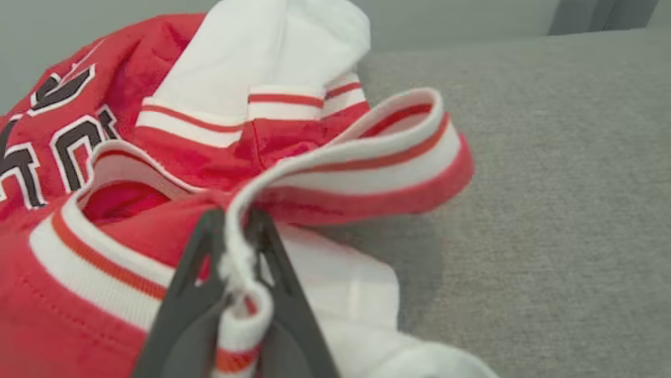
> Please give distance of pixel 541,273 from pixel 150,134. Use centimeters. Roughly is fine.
about 16 centimeters
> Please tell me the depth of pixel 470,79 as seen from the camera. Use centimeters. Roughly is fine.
about 28 centimeters
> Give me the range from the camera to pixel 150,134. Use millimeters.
about 200 millimeters
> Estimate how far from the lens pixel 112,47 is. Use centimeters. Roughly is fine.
about 23 centimeters
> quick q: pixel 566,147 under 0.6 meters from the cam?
yes
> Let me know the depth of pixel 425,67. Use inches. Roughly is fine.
about 11 inches
